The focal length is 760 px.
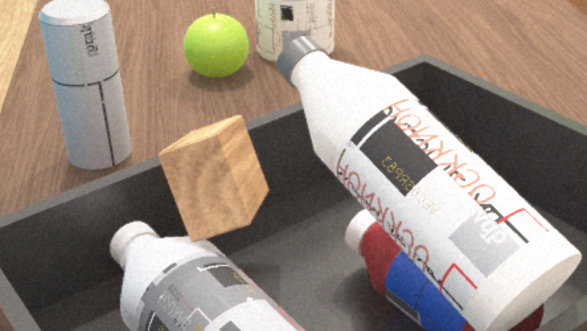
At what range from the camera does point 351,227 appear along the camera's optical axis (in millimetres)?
496

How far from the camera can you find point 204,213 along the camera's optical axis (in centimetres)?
42.9

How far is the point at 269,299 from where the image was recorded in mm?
404

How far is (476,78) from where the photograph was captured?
1.921ft

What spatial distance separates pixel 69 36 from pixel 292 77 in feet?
0.632

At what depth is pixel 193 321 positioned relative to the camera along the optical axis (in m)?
0.385

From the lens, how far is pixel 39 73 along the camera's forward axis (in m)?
0.777

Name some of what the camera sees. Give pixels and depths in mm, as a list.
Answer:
- can [86, 81]: 574 mm
- block [214, 178]: 424 mm

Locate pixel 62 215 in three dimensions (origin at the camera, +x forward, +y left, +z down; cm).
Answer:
(46.2, 14.2, 3.0)

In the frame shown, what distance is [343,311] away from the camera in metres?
0.480

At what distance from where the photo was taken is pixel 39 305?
1.577 ft

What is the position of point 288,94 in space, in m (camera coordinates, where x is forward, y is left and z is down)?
(0.729, 0.005, -0.067)
